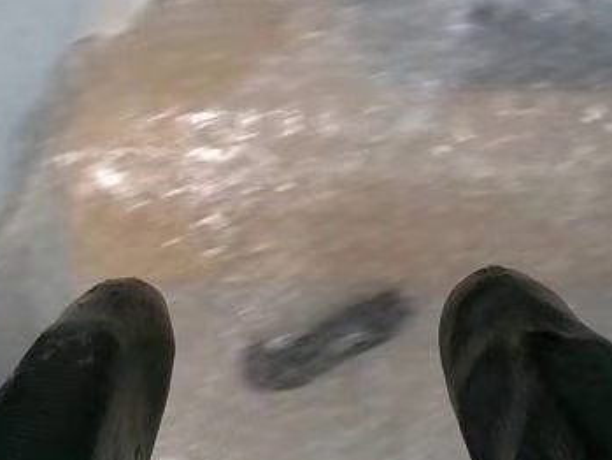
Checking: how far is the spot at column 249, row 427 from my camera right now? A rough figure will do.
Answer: About 22 cm
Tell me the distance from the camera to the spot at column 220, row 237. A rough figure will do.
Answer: About 20 cm
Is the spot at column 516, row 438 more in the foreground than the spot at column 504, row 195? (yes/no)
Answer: Yes
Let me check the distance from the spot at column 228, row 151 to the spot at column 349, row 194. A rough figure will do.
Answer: About 3 cm
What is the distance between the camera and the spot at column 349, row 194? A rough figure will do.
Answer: About 19 cm
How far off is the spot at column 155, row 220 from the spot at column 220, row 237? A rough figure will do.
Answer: About 2 cm
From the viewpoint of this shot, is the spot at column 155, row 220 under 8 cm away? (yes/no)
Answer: No
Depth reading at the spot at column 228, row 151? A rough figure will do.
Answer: About 20 cm
